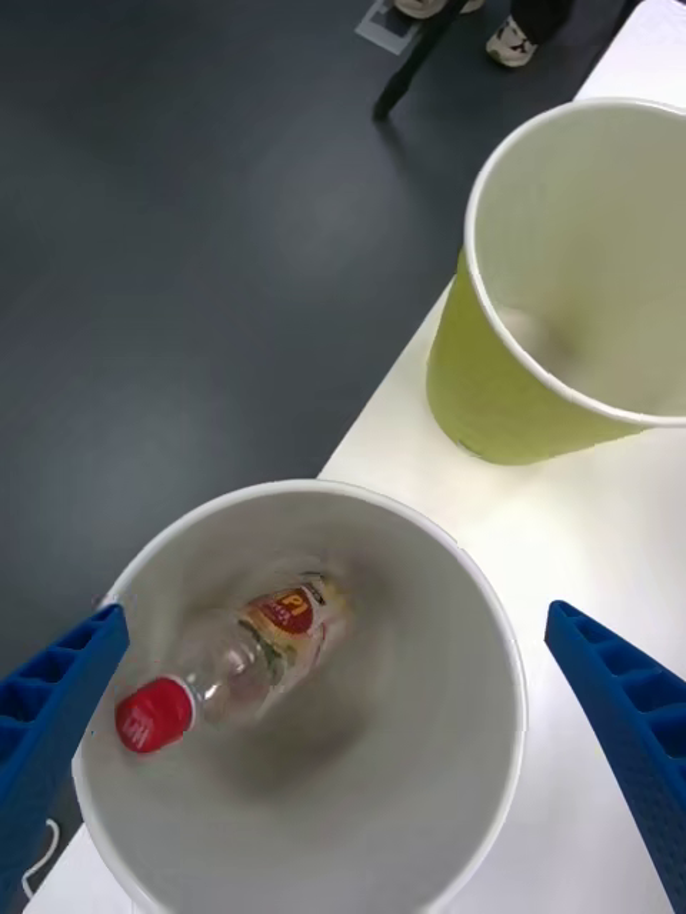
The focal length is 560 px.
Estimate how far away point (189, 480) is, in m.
1.277
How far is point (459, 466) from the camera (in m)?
0.524
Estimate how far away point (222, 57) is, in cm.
154.4
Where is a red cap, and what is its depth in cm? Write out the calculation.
Location: (156, 716)
Edge pixels: (140, 689), (169, 743)
Apparent span = √((169 − 140)² + (743 − 689)²) = 61 px
True span ≈ 2.9 cm
Depth = focal length × true span / apparent span = 560 × 2.9 / 61 = 26.6 cm
